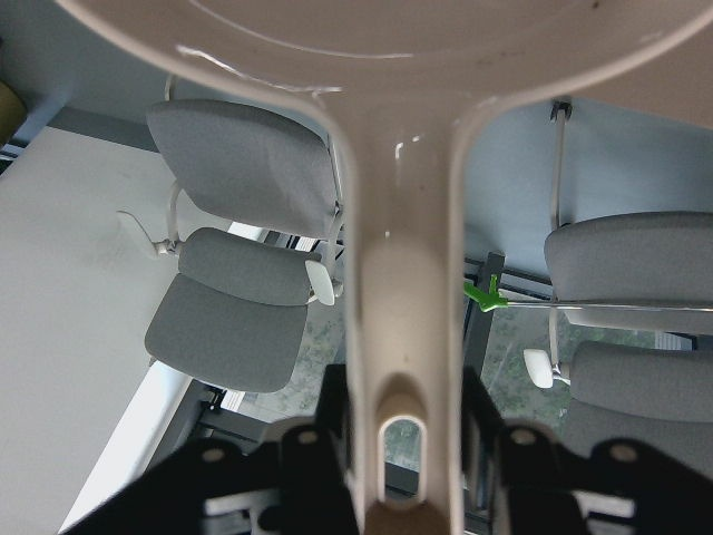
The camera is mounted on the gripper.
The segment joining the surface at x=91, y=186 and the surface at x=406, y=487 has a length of 1.98m.
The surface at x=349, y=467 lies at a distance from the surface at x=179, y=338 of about 1.48m.
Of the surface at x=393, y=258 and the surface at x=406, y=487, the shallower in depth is the surface at x=393, y=258.
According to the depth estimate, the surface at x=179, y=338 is 1.51m from the camera.
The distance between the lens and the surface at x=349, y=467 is 0.13m.
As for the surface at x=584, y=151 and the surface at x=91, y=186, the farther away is the surface at x=91, y=186.
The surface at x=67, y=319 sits 1.60m from the camera.
